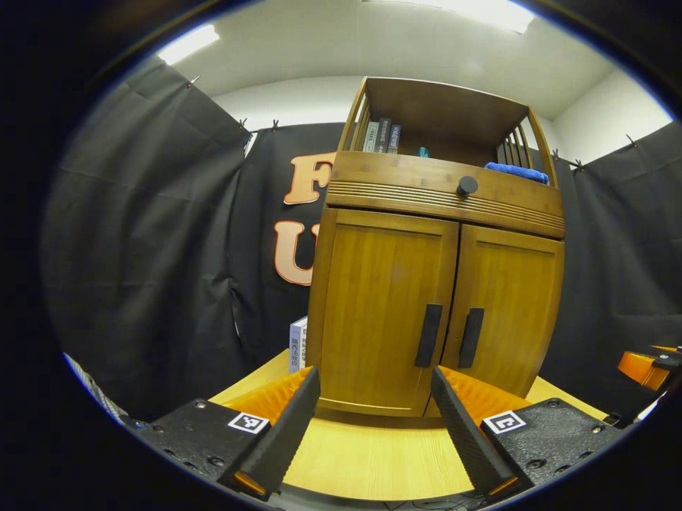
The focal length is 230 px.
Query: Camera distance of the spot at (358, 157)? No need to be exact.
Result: About 46 cm.
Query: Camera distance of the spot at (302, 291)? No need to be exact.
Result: About 103 cm.
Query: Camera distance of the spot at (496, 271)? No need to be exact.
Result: About 36 cm.
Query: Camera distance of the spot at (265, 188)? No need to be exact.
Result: About 111 cm.
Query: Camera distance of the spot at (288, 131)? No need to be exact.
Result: About 113 cm.
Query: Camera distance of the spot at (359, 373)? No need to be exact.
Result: About 42 cm.
